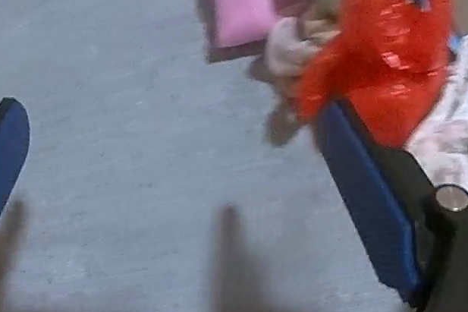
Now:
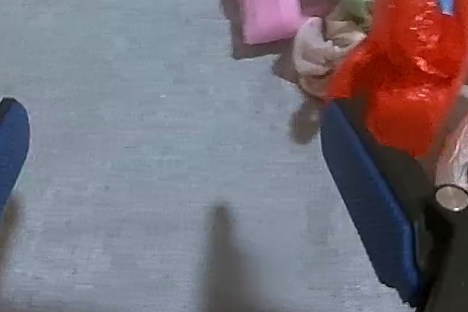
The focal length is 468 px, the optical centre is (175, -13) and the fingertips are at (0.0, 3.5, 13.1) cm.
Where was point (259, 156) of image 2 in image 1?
[235, 160]
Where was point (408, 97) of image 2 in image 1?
[381, 95]
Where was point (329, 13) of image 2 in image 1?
[304, 12]
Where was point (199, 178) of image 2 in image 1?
[178, 184]
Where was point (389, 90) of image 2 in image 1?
[363, 88]
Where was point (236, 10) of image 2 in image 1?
[211, 12]
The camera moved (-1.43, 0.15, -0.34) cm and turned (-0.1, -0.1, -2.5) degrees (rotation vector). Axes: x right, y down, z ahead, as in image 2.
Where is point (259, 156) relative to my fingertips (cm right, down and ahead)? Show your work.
Same point in image 1: (235, 160)
Lens distortion: too large to triangulate
Depth by eye ≈ 18.6 cm
Right of the camera ≈ 3.5 cm
Down from the camera ≈ 7.1 cm
From the fingertips = (right, down, depth) - fingertips = (3.5, 7.1, 18.6) - (0.0, 3.5, 13.1) = (3.5, 3.6, 5.5) cm
Would closing now pinch that exact spot? no
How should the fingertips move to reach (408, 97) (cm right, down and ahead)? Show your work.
Same point in image 1: (381, 95)
Lens distortion: too large to triangulate
Depth by eye ≈ 15.7 cm
Right of the camera ≈ 8.7 cm
Down from the camera ≈ 4.1 cm
From the fingertips = (right, down, depth) - fingertips = (8.7, 4.1, 15.7) - (0.0, 3.5, 13.1) = (8.7, 0.6, 2.6) cm
Would closing now pinch that exact spot? no
